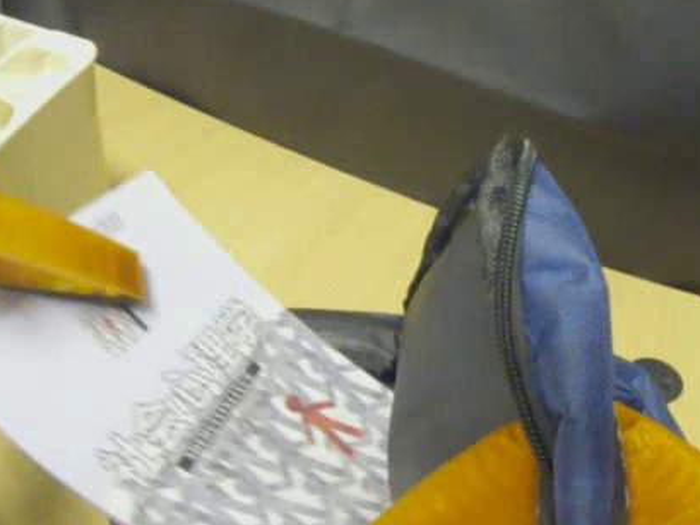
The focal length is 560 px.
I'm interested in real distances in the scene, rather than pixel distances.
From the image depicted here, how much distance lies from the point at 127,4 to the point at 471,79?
0.547 metres

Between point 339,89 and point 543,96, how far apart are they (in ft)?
0.716

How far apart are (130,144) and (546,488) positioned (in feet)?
2.206

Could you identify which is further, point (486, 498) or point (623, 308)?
point (623, 308)

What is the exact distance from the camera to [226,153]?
652 mm

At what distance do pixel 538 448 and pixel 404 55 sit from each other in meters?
0.450

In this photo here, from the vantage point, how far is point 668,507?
85 mm

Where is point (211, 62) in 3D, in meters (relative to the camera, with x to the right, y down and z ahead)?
(-0.190, -0.264, 0.650)

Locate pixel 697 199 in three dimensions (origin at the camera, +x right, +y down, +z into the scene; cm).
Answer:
(29.3, -6.0, 41.1)

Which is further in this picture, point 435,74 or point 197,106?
point 197,106

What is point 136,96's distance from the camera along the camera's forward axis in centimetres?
74.9

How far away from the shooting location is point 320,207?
587 millimetres

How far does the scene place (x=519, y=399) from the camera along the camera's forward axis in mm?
123

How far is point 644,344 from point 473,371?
0.385 metres

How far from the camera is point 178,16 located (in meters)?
0.637

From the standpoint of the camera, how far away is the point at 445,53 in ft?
1.504

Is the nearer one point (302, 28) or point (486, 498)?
point (486, 498)

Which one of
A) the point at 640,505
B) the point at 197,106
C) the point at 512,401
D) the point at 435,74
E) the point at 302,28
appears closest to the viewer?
the point at 640,505

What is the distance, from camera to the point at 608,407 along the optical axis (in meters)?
0.118

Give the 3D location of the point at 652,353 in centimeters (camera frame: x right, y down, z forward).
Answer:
(26.3, 9.8, 44.6)

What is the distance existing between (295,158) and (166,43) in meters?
0.269

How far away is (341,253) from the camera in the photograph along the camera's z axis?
53.6cm

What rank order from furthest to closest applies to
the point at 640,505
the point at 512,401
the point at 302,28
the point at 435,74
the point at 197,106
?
the point at 197,106 > the point at 302,28 > the point at 435,74 > the point at 512,401 > the point at 640,505
